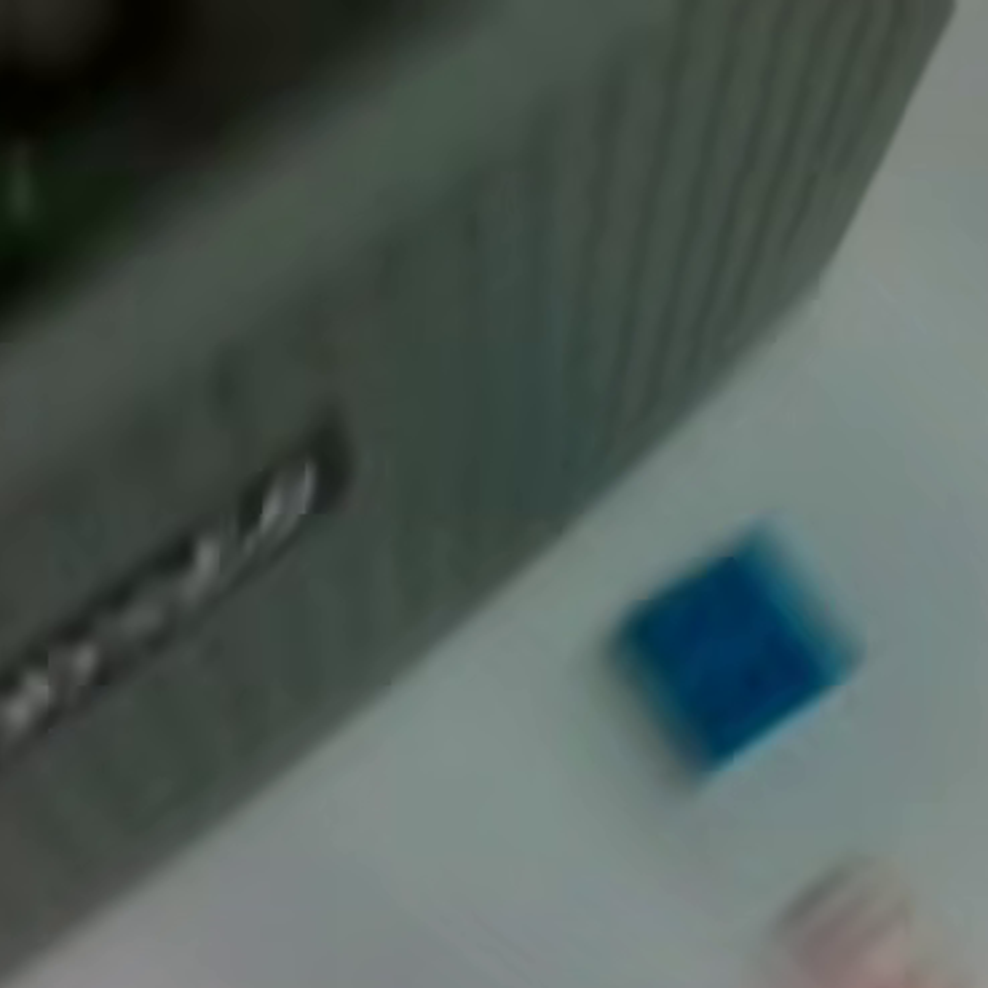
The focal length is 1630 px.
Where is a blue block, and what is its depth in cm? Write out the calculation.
Location: (734, 646)
Endpoints: (648, 710), (809, 594)
Size in the image = √((809 − 648)² + (710 − 594)²) = 198 px
True size ≈ 3.6 cm
Depth = focal length × true size ÷ size in the image = 1630 × 3.6 ÷ 198 = 29.6 cm
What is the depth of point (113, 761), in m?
0.214
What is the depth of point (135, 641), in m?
0.190
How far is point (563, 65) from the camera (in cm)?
16.0
